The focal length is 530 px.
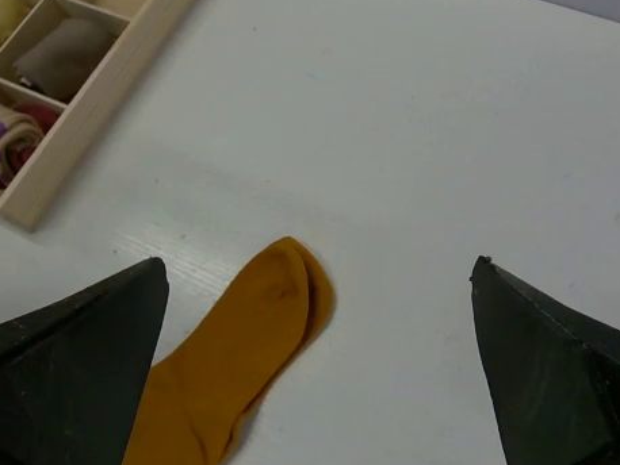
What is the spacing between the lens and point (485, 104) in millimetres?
497

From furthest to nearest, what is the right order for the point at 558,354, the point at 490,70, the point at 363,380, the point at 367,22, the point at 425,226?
the point at 367,22 → the point at 490,70 → the point at 425,226 → the point at 363,380 → the point at 558,354

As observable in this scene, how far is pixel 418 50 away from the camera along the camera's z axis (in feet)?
1.736

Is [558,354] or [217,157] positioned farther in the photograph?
[217,157]

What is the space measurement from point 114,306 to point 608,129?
48.8cm

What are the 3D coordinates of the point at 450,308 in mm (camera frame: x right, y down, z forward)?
(115, 62, 435)

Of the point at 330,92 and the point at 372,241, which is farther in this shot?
the point at 330,92

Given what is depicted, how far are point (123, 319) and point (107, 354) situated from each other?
0.010 metres

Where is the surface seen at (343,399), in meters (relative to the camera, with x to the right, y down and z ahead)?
(0.026, 0.131, 0.423)

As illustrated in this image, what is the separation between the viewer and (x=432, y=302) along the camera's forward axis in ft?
1.441

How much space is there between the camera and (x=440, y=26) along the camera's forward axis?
21.14 inches

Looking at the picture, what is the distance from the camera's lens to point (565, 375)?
0.087 m

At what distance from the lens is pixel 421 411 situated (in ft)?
1.349

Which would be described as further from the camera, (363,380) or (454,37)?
(454,37)

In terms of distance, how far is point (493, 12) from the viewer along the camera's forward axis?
21.01 inches

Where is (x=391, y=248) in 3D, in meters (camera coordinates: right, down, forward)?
(0.071, 0.013, 0.461)

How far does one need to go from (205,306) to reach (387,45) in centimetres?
31.6

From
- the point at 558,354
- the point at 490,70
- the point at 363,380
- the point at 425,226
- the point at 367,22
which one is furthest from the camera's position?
the point at 367,22

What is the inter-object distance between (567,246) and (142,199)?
385mm

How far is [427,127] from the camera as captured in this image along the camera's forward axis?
1.632ft

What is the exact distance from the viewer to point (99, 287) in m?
0.123

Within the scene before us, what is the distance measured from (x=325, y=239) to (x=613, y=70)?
1.065ft

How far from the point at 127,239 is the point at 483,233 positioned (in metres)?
0.320
